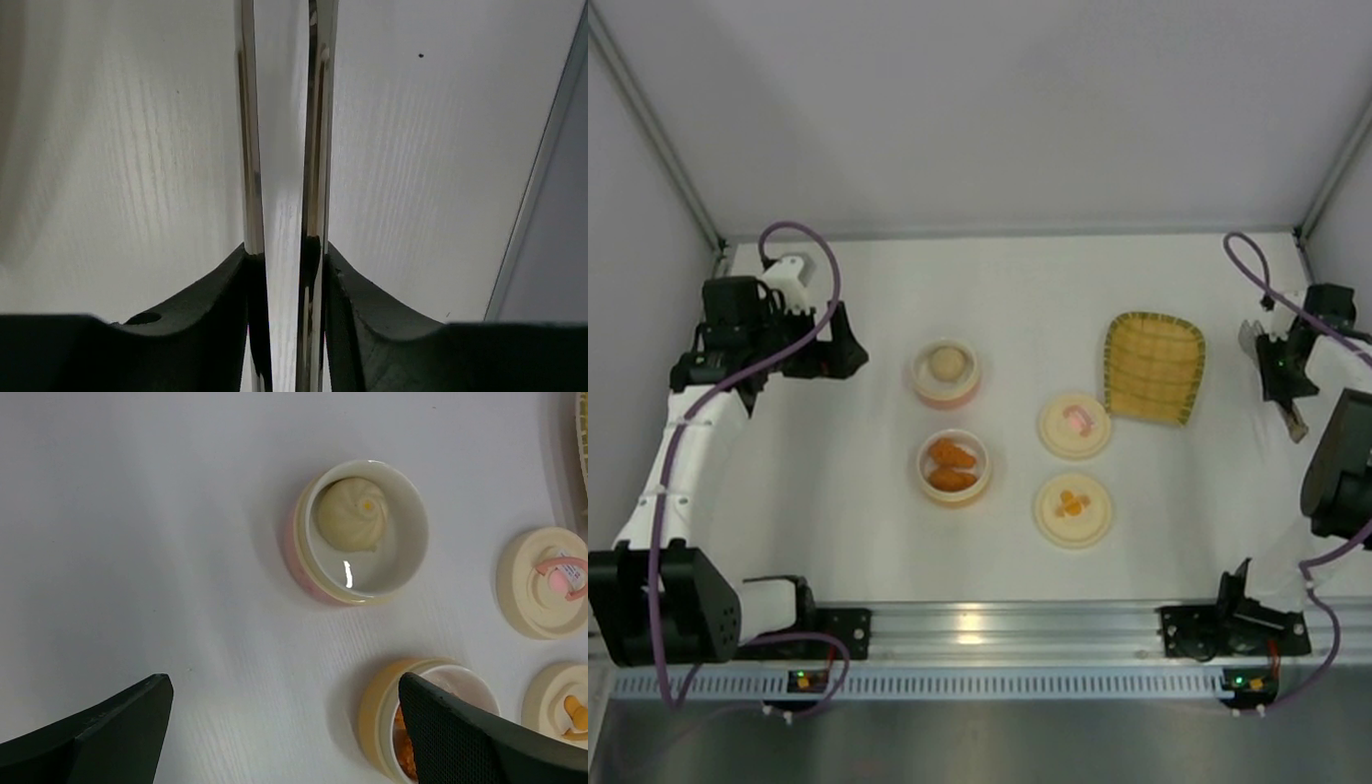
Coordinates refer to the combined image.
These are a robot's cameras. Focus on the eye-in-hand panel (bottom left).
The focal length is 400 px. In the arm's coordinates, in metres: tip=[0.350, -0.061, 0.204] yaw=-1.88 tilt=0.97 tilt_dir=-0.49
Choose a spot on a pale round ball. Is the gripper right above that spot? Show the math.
Pale round ball: at (350, 512)
Spot straight below the gripper: (226, 672)
Error right in the picture ≈ 0.088 m
Error up in the picture ≈ 0.125 m
Picture right, in the arm's axes = (cos(yaw), sin(yaw)) = (cos(-1.88), sin(-1.88)) = (-0.304, -0.953)
Picture up, in the arm's axes = (-sin(yaw), cos(yaw)) = (0.953, -0.304)
Move = error right × picture right + error up × picture up = 0.088 × (-0.304, -0.953) + 0.125 × (0.953, -0.304) = (0.092, -0.122) m
Goal = tip + move = (0.350, -0.061) + (0.092, -0.122) = (0.442, -0.183) m
Length of the move = √(0.092² + (-0.122)²) = 0.153 m
Lined up (within 0.02 m)? 0.153 ≥ 0.02, so no
